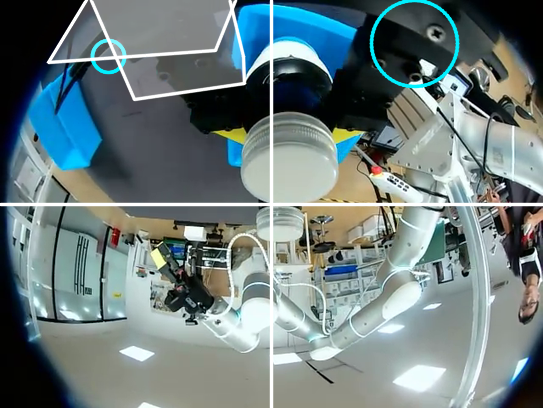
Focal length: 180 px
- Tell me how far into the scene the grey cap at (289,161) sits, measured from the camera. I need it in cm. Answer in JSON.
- {"answer_cm": 7}
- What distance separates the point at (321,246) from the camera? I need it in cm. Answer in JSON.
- {"answer_cm": 250}
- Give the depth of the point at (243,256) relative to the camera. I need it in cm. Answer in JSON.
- {"answer_cm": 411}
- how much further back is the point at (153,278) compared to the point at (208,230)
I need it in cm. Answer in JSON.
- {"answer_cm": 101}
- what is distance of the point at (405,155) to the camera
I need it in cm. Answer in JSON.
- {"answer_cm": 37}
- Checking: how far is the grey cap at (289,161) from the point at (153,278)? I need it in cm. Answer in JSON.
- {"answer_cm": 507}
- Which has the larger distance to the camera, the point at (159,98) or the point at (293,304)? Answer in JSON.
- {"answer": "point at (293,304)"}
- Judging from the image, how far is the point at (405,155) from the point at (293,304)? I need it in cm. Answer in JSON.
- {"answer_cm": 57}
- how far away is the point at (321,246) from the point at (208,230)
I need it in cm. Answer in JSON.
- {"answer_cm": 166}
